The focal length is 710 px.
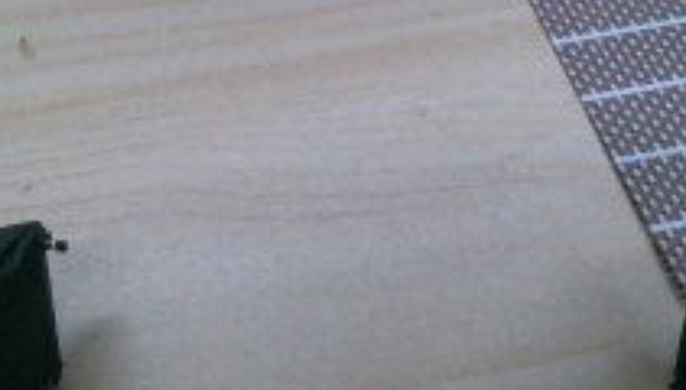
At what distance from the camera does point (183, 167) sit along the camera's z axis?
113mm

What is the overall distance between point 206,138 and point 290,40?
0.081 ft

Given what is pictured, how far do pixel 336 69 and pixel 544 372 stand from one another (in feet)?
0.198

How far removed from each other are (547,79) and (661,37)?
0.024 meters

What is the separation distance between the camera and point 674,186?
0.377 ft

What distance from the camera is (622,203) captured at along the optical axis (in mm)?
113

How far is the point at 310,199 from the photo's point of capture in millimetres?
111

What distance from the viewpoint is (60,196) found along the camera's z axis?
109 millimetres

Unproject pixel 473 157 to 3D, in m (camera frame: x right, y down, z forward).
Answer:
(0.021, -0.006, 0.116)

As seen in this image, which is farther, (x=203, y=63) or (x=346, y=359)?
(x=203, y=63)

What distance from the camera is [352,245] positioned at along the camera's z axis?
108 millimetres

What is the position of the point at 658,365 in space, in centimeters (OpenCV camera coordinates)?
(4.4, 2.4, 10.1)

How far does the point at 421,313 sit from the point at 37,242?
0.053m

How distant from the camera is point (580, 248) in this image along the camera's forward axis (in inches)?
4.29

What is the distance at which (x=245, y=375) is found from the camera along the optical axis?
3.82 inches

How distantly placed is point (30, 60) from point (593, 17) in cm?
10.1

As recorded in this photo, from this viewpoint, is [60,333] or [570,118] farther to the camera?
[570,118]

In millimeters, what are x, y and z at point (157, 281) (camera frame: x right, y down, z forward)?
(-28, 13, 103)

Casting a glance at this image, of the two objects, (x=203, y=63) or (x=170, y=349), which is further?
(x=203, y=63)

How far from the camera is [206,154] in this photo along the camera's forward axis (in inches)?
4.50
